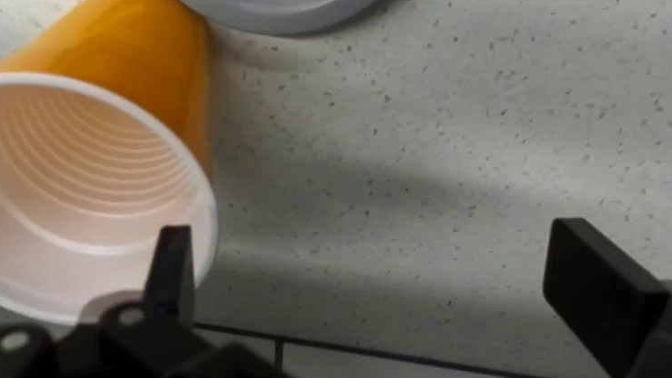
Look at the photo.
- Distance from camera to pixel (384, 192): does it exceed 0.8 m?
- No.
- Distance from camera to pixel (481, 128): does it exceed 0.19 m?
- Yes.
- Distance from camera to the orange cup seen at (64, 154): does it exceed 0.11 m?
- Yes.
- Distance from camera to pixel (659, 124): does it exceed 0.1 m?
- Yes.
- Distance from camera to pixel (664, 88): does it exceed 0.2 m?
- Yes.
- Distance from camera to pixel (295, 275): does it exceed 0.2 m?
- Yes.
- From where this photo was taken, how far away is pixel (655, 172)? Use meters.
- 0.325 m.
